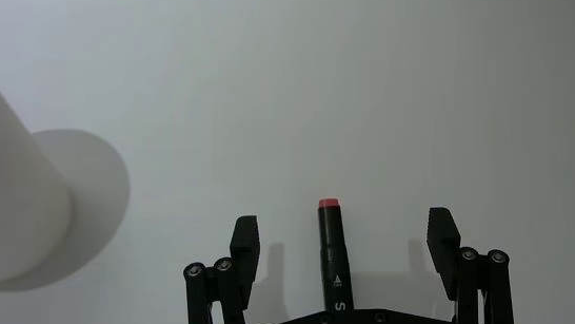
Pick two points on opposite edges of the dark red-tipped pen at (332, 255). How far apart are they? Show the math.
Actual size: about 1.5 cm
Opposite edges: (320, 257), (347, 253)
Size in the image = sqrt((347 - 320)^2 + (257 - 253)^2) = 27 px
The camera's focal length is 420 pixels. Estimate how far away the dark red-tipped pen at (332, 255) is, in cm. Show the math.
Distance = focal length * actual size / size in the image = 420 * 1.5 / 27 = 23.3 cm
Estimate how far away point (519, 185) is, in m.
0.304
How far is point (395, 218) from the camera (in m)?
0.274
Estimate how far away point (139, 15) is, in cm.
32.8
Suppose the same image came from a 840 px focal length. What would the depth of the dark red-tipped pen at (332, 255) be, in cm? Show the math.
Distance = focal length * actual size / size in the image = 840 * 1.5 / 27 = 46.7 cm
